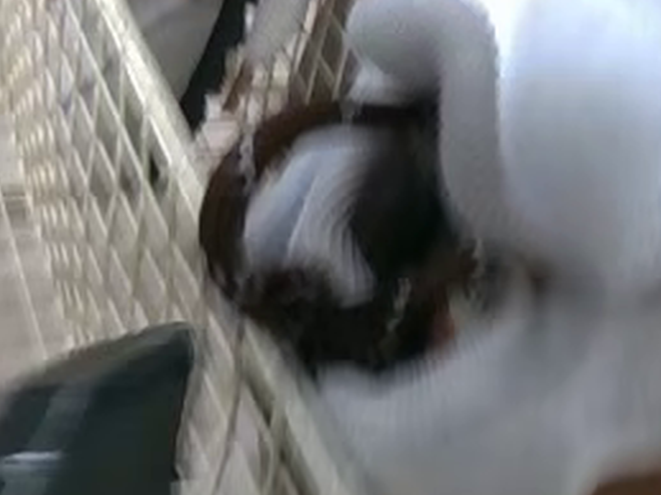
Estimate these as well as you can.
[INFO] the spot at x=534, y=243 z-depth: 91 mm.
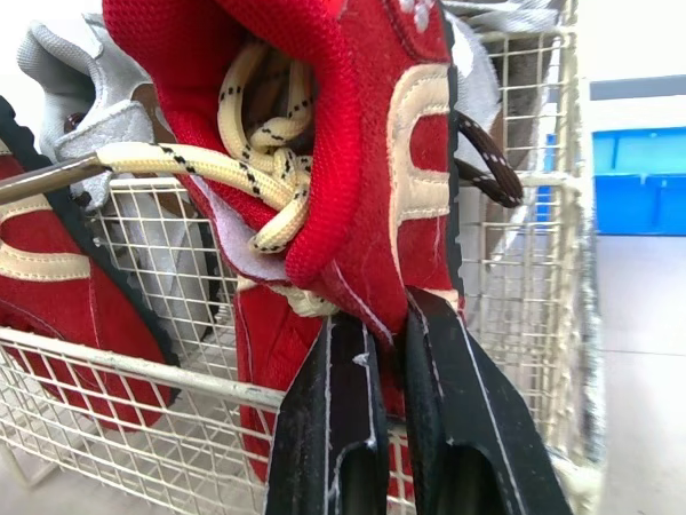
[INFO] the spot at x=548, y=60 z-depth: 167 mm.
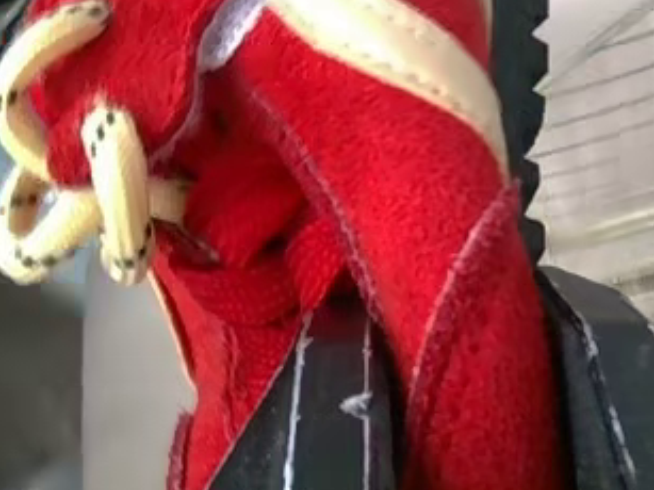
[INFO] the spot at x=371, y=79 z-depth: 78 mm.
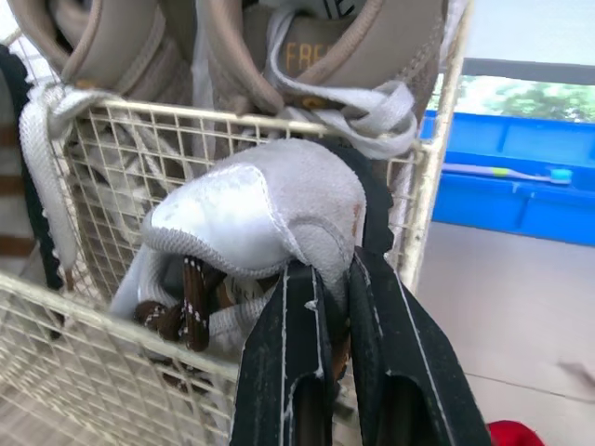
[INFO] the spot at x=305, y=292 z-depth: 75 mm.
